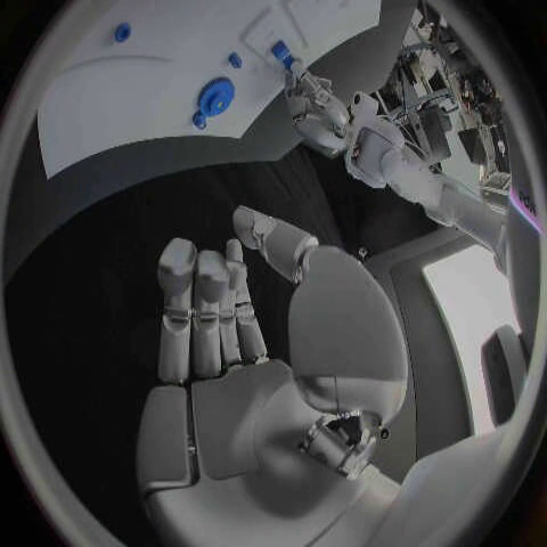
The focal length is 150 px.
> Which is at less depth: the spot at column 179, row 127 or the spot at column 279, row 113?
The spot at column 179, row 127.
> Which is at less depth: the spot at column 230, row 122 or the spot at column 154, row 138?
The spot at column 154, row 138.
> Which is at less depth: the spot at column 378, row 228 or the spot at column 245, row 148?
The spot at column 245, row 148.
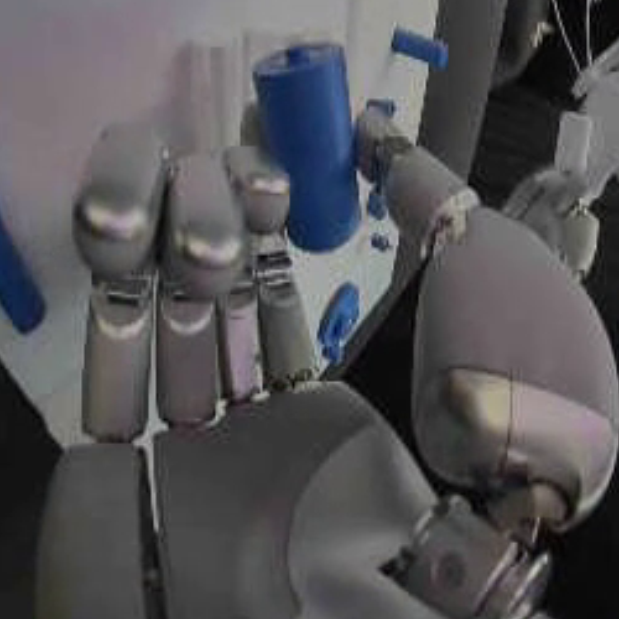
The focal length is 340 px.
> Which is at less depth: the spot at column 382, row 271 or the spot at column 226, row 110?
The spot at column 226, row 110.
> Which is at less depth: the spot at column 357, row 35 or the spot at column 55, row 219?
The spot at column 55, row 219.
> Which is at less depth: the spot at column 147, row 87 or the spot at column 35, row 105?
The spot at column 35, row 105.
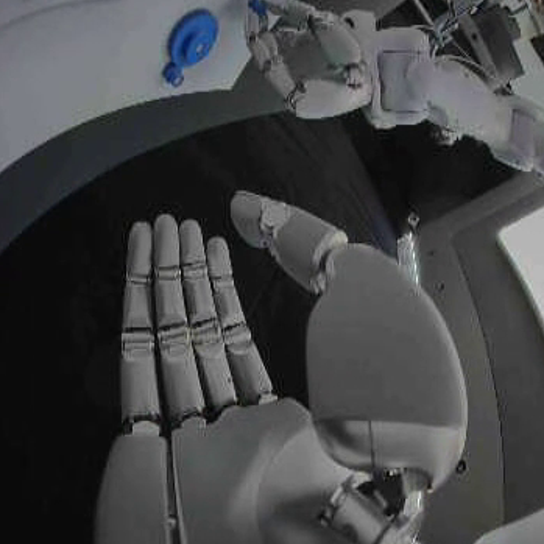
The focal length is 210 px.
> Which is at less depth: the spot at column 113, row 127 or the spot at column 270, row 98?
The spot at column 113, row 127.
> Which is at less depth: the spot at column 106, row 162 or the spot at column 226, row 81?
The spot at column 106, row 162.
